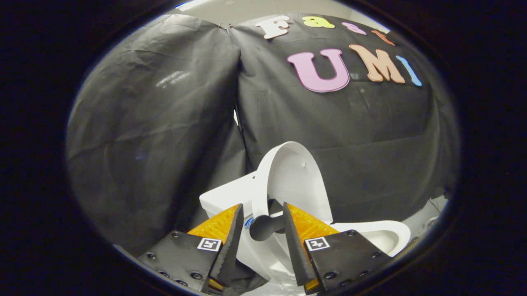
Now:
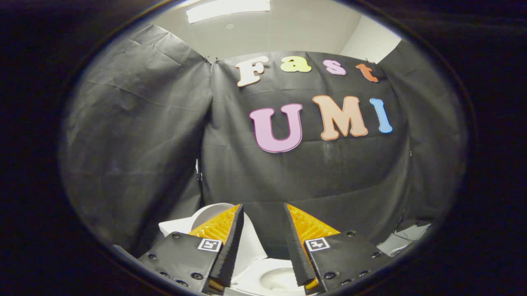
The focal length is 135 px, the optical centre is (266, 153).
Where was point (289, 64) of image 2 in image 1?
[312, 22]
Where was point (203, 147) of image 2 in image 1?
[240, 96]
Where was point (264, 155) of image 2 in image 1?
[312, 95]
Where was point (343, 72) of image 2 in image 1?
[364, 33]
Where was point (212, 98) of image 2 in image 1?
[239, 50]
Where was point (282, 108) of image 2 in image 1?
[321, 52]
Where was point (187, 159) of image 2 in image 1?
[225, 106]
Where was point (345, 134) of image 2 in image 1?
[387, 78]
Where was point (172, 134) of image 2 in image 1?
[204, 82]
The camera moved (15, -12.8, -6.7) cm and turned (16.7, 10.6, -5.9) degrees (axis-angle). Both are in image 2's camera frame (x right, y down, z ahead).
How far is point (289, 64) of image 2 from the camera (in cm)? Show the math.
Same point in image 1: (312, 22)
Lens distortion: too large to triangulate
Estimated depth ≈ 75.3 cm
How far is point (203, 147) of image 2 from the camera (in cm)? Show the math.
Same point in image 1: (240, 96)
Lens distortion: too large to triangulate
Estimated depth ≈ 76.6 cm
